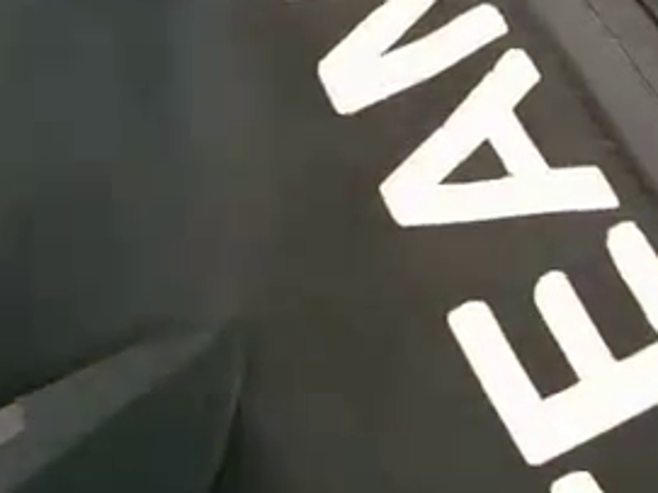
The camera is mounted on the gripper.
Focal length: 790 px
<question>Could you figure out which of the spot at pixel column 134, row 416 and the spot at pixel column 435, row 176 is farther away?
A: the spot at pixel column 435, row 176
B: the spot at pixel column 134, row 416</question>
<answer>A</answer>
<question>The spot at pixel column 86, row 248 is how far from the camera?
A: 16 inches
B: 5 inches
C: 9 inches</question>
<answer>B</answer>
<question>So how far is the spot at pixel column 389, row 280 from the spot at pixel column 134, row 416, in inches?</question>
<answer>2 inches.</answer>
<question>quick q: the spot at pixel column 287, row 355 under 10 inches from the cam?
A: Yes
B: No</question>
<answer>A</answer>
